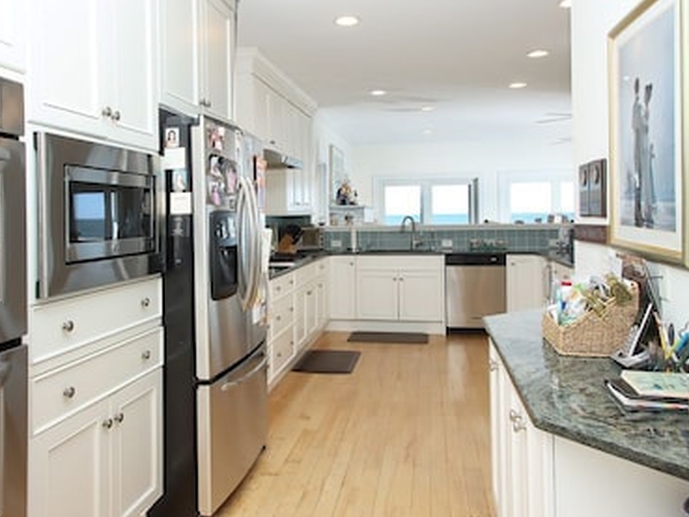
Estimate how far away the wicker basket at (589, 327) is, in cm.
185.4
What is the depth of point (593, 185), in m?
2.44
